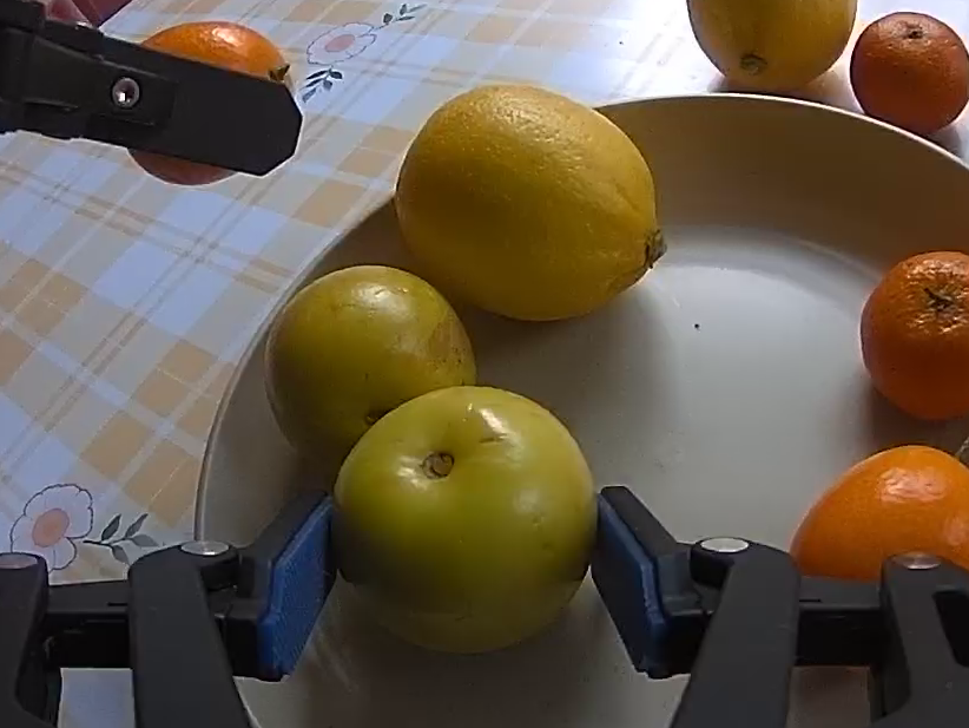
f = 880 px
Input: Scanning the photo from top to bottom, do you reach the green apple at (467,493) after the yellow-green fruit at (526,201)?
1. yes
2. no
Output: 1
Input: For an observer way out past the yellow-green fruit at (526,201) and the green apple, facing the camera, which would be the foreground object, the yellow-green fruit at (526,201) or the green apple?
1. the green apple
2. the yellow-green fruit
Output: 2
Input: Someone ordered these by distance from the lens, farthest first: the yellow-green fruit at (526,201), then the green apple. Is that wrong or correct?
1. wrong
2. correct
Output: 2
